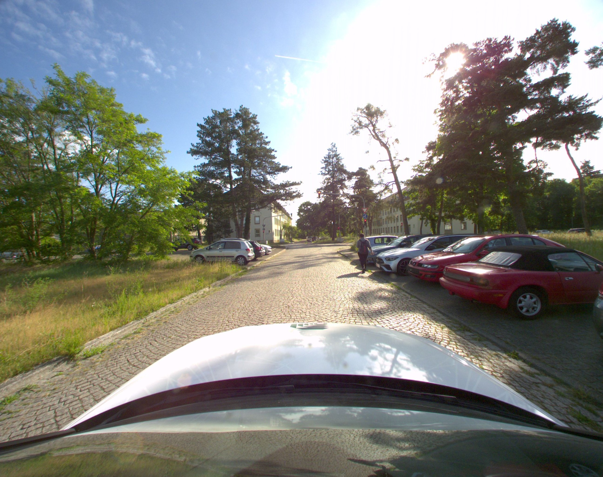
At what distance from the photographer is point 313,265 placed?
12.1m

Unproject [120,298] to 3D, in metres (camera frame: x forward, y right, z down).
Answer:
(5.73, -4.71, 1.54)

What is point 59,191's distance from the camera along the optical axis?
10271 mm

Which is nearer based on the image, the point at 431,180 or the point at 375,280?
the point at 375,280

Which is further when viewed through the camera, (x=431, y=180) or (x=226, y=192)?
(x=226, y=192)

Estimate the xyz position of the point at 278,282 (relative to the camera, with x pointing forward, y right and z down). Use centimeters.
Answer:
(756, -93, 150)

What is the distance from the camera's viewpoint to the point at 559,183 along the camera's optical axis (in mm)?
78966

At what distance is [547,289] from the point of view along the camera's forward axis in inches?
155

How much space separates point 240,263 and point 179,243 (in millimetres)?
3537

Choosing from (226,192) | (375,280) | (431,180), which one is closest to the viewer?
(375,280)

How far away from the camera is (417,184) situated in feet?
48.0

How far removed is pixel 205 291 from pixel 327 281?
12.9 ft

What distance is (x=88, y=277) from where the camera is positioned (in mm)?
8621

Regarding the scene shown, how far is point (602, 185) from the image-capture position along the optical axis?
223 ft

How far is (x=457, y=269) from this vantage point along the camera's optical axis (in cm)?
470

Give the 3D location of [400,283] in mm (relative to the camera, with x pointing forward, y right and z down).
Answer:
(7225, 3033, 1464)

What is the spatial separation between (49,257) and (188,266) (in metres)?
6.59

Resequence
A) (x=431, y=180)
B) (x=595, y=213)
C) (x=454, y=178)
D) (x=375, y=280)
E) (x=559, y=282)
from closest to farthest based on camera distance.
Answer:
(x=559, y=282) → (x=375, y=280) → (x=454, y=178) → (x=431, y=180) → (x=595, y=213)

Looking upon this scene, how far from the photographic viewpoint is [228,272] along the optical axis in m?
10.00

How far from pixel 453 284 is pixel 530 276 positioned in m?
1.18

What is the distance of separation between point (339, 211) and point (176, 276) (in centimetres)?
5062

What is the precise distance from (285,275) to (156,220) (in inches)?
325

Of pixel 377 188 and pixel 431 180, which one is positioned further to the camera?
pixel 377 188
